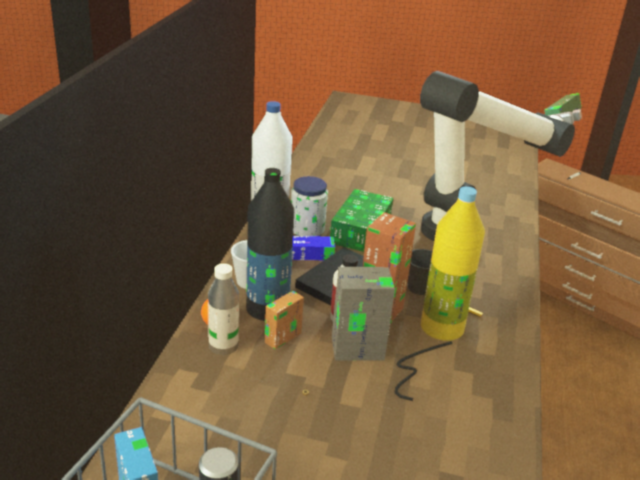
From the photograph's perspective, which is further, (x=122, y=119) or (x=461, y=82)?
(x=122, y=119)

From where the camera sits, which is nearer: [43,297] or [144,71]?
[43,297]

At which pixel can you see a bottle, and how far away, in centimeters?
(223, 312), 135.8 centimeters

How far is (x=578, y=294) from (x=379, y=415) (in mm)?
2015

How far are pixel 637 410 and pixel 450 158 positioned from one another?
155.8 cm

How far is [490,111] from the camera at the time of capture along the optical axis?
1.652 m

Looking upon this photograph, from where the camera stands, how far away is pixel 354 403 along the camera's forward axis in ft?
4.346

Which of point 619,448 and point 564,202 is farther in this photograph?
point 564,202

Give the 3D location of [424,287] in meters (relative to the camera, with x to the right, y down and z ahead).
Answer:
(0.221, 0.101, 1.601)

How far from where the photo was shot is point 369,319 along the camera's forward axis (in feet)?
4.496

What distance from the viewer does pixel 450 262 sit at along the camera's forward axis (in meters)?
1.397

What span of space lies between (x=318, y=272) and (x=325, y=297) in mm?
80

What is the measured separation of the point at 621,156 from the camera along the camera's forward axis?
14.142 feet

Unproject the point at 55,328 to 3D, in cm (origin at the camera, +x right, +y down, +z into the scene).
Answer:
(-55.4, 18.5, 158.6)

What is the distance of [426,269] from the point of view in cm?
156.7

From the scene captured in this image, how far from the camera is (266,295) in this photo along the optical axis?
4.827 feet

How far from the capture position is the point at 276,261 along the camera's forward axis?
1432mm

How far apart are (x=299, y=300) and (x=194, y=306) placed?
240 mm
